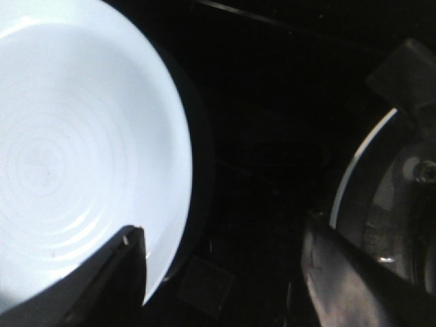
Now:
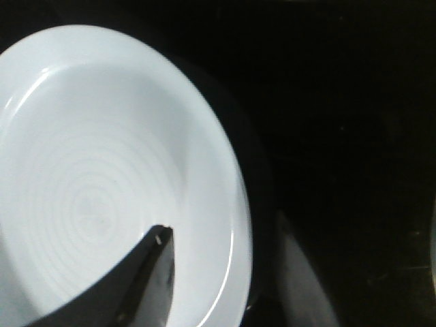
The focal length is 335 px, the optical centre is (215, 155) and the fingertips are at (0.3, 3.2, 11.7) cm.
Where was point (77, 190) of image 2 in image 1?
[25, 140]
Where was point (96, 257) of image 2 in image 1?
[33, 207]
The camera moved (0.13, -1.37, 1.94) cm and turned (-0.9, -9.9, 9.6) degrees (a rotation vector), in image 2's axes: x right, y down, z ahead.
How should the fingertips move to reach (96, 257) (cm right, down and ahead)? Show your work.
Match in image 1: (33, 207)
Lens distortion: small
With the camera's turn undone = (33, 207) rotated by (0.9, 9.9, -9.6) degrees = (112, 221)
Disparity in y = 221 - 257 = -36 px
Pixels from centre = 221 - 155 = 66 px
Depth = (focal length * move down - pixels from centre * move ahead) / disparity = (335 * (-1.37) - 66 * 1.94) / (-36) = (-458.95 - 128.04) / (-36) = -586.99 / (-36) = 16.3 cm
Right of the camera = (x - centre x) * depth / focal length = (96 - 215) * 16.3 / 335 = -5.8 cm
Down from the camera = (y - centre y) * depth / focal length = (257 - 155) * 16.3 / 335 = 5.0 cm
From the fingertips = (right, down, depth) - fingertips = (-5.8, 5.0, 16.3) - (0.3, 3.2, 11.7) = (-6.1, 1.8, 4.6) cm
If I closed now, would that point be between the fingertips? no
